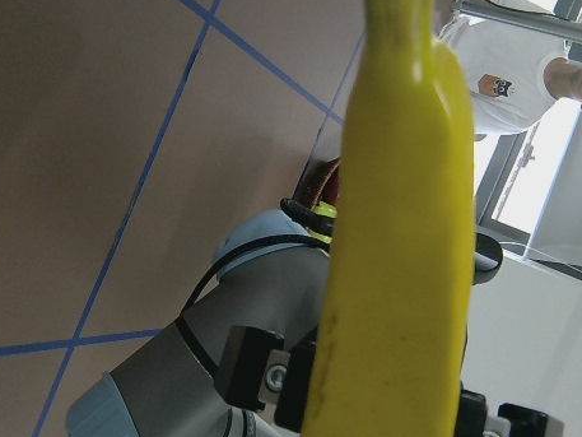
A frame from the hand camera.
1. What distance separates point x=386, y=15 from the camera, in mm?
Roughly 107 mm.
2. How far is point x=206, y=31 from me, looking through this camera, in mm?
Roughly 649 mm.
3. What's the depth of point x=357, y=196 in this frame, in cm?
Roughly 11.7 cm.
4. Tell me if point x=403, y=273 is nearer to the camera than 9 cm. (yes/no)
No.
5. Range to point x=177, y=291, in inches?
Roughly 32.2 in.
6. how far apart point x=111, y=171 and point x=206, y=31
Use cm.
Roughly 18.8 cm.
